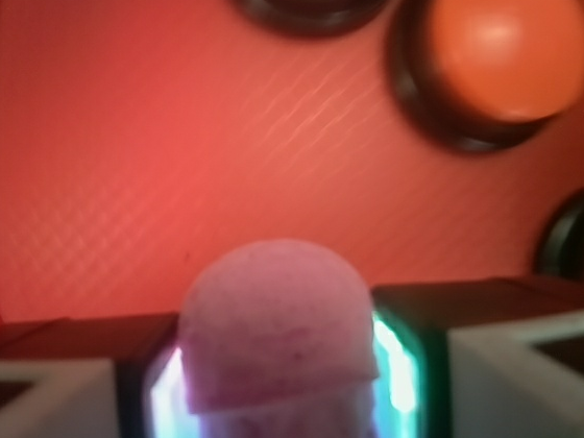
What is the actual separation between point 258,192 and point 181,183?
38 millimetres

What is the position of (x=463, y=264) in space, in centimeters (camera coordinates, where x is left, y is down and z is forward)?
(-8.9, 2.4, 17.8)

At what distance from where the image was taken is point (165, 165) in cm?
16.7

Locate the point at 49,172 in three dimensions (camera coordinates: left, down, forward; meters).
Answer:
(0.122, -0.023, 0.163)

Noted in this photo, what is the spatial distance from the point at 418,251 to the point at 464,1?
0.114 meters

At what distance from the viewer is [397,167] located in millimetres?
174

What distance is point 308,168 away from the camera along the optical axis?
17.1 cm

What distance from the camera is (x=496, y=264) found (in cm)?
18.0

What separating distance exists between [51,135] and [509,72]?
0.213 meters

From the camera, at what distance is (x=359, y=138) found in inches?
6.78

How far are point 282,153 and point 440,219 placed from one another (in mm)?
87

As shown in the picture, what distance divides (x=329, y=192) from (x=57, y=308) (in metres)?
0.151

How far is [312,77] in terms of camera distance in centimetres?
16.9

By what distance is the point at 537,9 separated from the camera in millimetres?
134

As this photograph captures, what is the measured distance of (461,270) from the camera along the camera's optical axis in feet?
0.586

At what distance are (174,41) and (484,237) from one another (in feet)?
0.612

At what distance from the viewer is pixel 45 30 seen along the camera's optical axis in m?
0.159

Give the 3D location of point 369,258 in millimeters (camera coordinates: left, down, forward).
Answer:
(-39, 20, 175)
